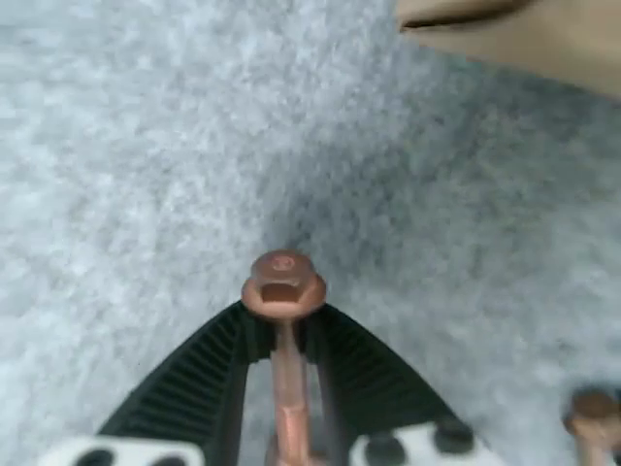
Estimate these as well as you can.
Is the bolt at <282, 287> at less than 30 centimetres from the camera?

yes

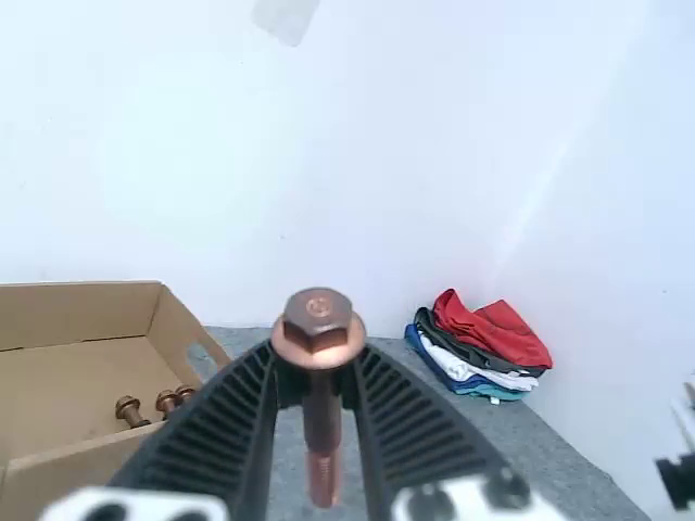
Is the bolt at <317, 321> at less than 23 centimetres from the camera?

yes

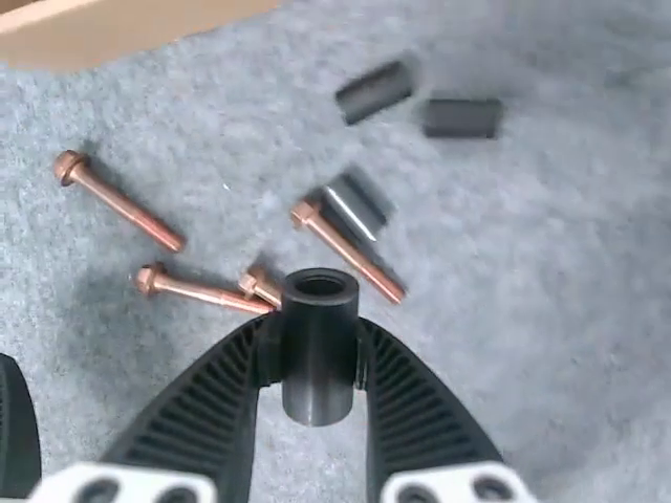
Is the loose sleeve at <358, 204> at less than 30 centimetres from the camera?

yes

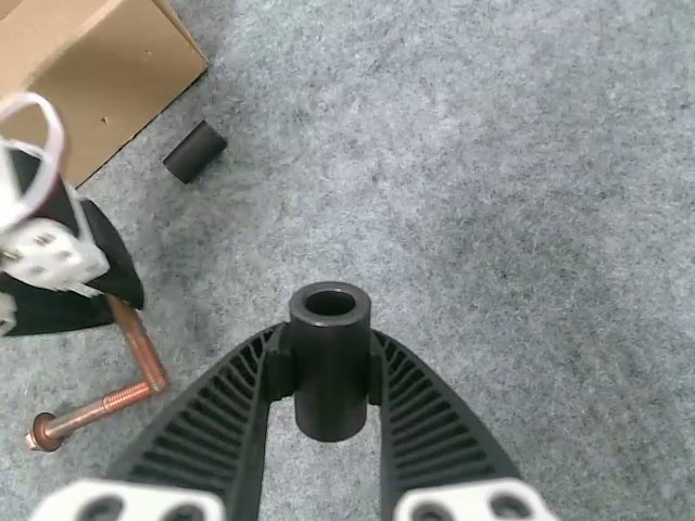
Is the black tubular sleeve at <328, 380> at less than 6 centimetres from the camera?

no

